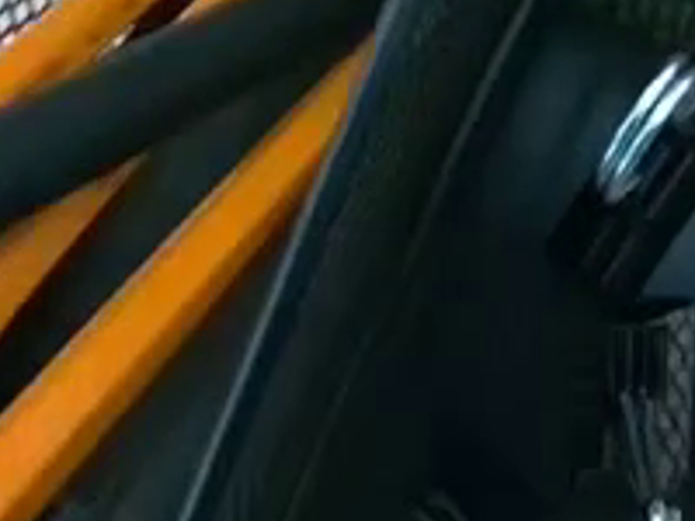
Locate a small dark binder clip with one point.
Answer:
[644, 178]

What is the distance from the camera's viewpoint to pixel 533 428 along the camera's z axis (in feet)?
0.54

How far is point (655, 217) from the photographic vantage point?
0.508ft

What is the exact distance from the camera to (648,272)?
161 mm

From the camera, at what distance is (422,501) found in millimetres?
169

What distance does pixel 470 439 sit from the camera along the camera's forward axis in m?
0.17

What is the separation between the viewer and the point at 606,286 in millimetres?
163
